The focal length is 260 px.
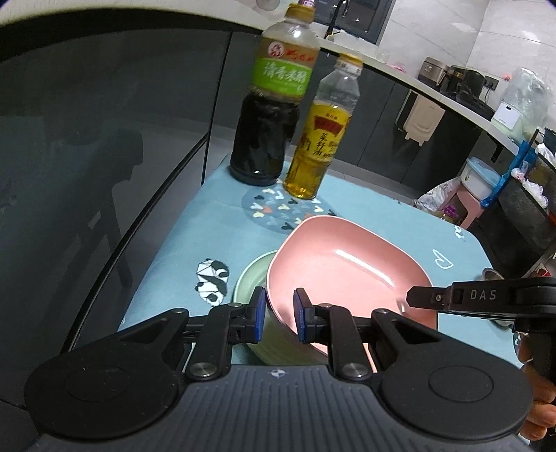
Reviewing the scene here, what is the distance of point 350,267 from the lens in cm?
21.4

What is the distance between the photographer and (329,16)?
4.252 feet

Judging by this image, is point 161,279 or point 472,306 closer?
point 472,306

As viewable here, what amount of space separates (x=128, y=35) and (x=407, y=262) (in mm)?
349

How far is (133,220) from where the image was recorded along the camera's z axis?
36.0cm

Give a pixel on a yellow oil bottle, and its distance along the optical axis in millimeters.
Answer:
[318, 146], 311 millimeters

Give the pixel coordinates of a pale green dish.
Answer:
(248,282)

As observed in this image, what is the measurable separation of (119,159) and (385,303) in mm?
332

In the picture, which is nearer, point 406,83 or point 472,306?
point 472,306

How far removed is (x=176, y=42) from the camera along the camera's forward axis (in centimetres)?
28.0

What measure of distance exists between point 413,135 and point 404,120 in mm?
93

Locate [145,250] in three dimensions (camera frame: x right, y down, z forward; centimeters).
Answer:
(-23.6, 3.2, 42.2)

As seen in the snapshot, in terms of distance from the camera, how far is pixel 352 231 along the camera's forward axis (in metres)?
0.22

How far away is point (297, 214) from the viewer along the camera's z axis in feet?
1.11

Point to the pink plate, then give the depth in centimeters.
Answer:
(344, 275), 20.6 centimeters

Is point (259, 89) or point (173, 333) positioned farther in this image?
point (259, 89)

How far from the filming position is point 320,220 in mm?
209

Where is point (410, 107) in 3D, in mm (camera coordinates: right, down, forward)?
(702, -660, 1129)

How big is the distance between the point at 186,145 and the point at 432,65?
1690 mm

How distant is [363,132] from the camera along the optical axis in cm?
134.6

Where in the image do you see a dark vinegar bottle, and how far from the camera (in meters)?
[268,118], 0.296 meters
